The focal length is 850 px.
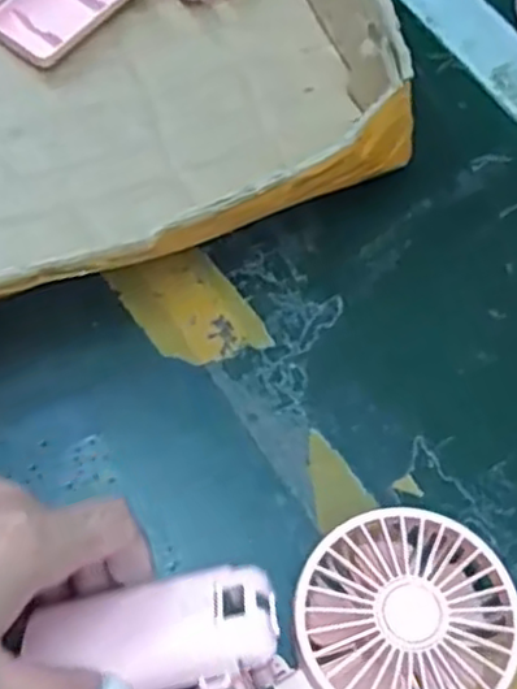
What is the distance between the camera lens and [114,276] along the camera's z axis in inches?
17.03

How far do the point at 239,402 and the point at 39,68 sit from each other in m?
0.232

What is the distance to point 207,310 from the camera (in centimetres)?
42.4

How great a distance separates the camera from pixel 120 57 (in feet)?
1.635

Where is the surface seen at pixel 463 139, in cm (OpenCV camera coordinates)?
(11.2, -10.9, 47.3)

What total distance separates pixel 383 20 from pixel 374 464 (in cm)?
22.1

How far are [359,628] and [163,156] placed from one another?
0.873 ft

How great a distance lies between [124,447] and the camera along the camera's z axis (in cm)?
39.5

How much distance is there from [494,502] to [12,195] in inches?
11.18

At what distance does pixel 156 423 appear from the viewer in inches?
15.76

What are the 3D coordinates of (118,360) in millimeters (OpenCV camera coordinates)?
(-67, 9, 413)

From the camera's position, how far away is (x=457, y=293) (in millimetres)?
433

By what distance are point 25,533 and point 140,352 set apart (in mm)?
163

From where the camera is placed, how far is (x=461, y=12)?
1.703 ft

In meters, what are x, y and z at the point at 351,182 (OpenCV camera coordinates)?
(0.046, -0.078, 0.429)

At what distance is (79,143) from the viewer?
0.465m

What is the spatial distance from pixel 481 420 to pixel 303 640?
0.149 metres

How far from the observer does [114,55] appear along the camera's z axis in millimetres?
499
